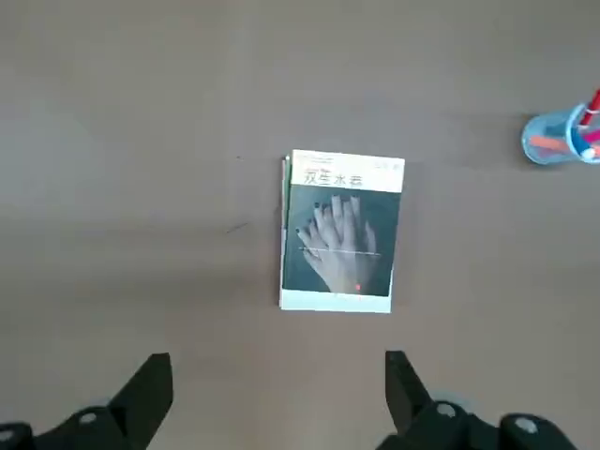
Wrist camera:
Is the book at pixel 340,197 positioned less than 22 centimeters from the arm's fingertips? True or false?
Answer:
false
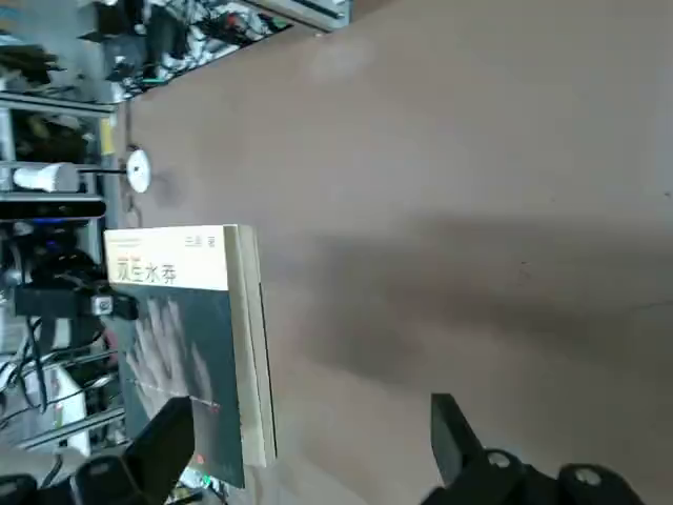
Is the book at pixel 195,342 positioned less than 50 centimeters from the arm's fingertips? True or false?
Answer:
true
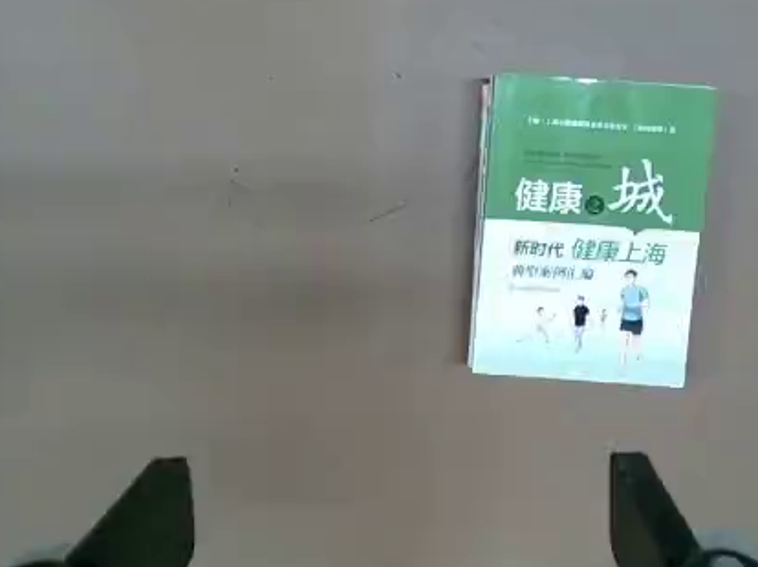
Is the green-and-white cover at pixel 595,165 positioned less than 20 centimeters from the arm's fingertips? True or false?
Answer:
false
